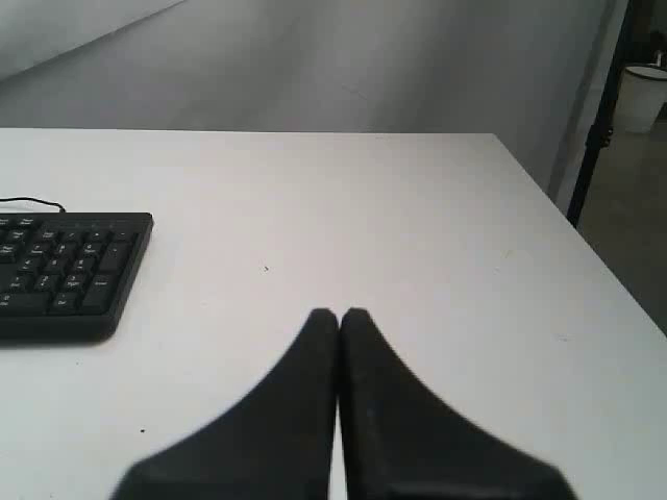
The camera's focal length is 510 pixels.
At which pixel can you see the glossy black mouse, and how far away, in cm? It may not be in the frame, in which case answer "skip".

skip

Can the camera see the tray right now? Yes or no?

No.

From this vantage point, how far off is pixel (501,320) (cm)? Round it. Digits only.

39

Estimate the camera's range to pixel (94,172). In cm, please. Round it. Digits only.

55

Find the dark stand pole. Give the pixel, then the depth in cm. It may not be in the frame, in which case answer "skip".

(607,113), 87 cm

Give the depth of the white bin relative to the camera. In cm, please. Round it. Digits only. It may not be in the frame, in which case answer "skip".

276

